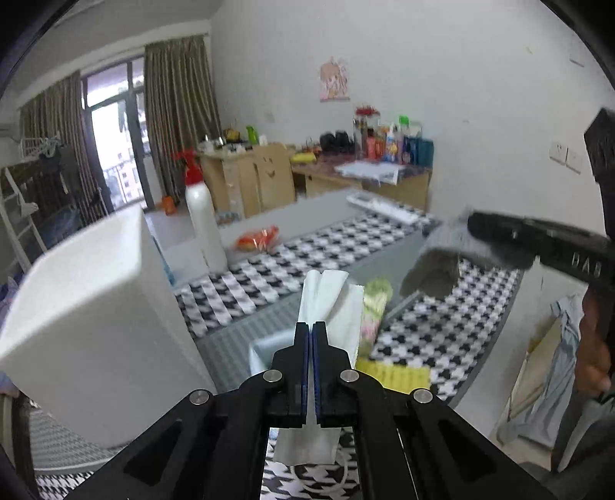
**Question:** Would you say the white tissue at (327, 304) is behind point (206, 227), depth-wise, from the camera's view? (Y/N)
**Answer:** N.

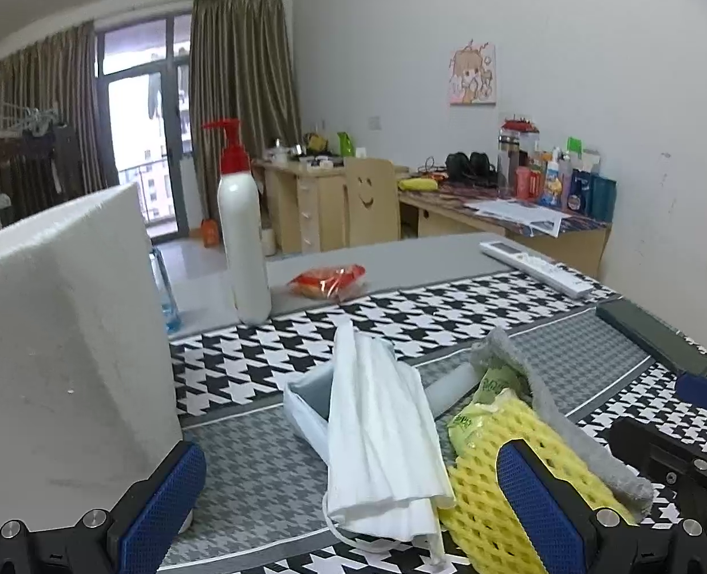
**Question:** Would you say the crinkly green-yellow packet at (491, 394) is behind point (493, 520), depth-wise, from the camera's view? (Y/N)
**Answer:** Y.

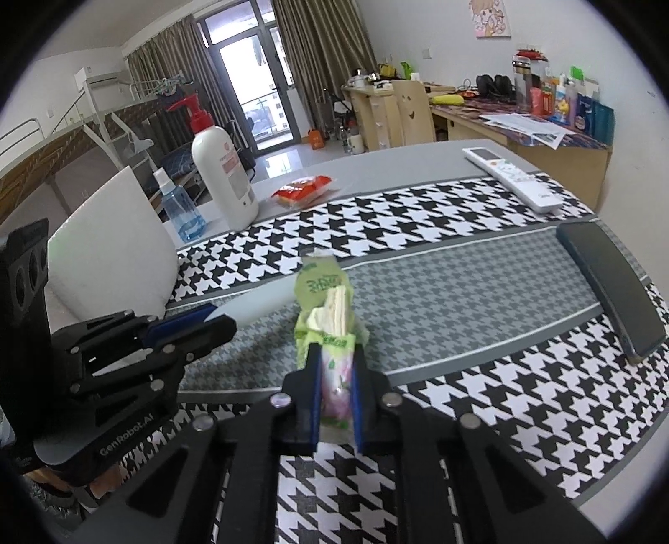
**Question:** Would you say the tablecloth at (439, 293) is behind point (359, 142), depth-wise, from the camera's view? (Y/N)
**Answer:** N.

